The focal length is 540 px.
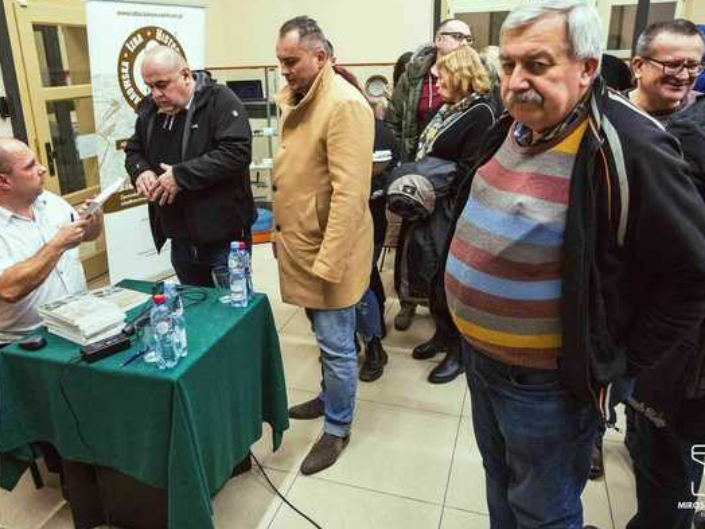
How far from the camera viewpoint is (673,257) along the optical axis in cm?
102

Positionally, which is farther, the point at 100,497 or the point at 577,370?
the point at 100,497

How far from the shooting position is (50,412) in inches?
65.9

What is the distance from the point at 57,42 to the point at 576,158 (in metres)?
3.88

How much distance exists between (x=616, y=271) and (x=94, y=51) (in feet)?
10.9

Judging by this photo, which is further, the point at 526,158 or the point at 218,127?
the point at 218,127

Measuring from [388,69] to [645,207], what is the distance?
448cm

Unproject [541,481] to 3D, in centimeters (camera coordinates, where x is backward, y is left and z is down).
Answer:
(-123, -42, 49)

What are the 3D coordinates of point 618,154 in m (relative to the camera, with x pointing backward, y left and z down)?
(-1.00, -0.49, -0.20)

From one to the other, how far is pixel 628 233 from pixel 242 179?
1665 mm

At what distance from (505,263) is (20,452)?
166 cm

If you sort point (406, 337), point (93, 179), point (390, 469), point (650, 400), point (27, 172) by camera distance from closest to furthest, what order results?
point (650, 400), point (27, 172), point (390, 469), point (406, 337), point (93, 179)

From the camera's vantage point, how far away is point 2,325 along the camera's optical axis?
1.91 meters

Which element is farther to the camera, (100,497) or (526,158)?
(100,497)

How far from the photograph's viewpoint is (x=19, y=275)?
175 cm

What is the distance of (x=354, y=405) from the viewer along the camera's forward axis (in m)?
2.30

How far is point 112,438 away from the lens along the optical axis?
160 centimetres

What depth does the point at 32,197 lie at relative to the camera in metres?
1.89

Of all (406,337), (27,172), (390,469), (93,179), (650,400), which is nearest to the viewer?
(650,400)

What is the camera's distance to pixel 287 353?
119 inches

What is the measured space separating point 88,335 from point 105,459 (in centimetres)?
38

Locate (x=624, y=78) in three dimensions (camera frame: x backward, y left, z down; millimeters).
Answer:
(-2841, -1424, -971)

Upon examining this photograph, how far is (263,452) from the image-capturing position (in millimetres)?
2235
